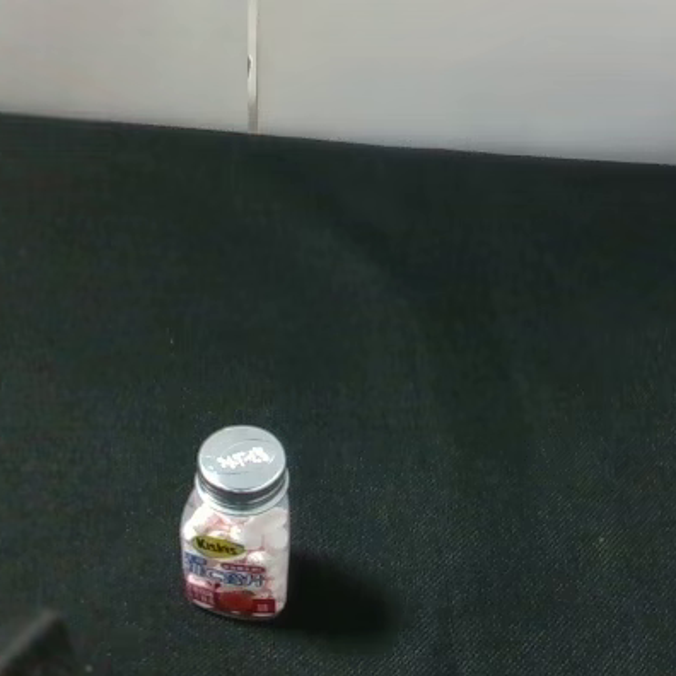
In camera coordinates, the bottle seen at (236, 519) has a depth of 37 cm.
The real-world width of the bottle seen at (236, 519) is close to 4 cm.
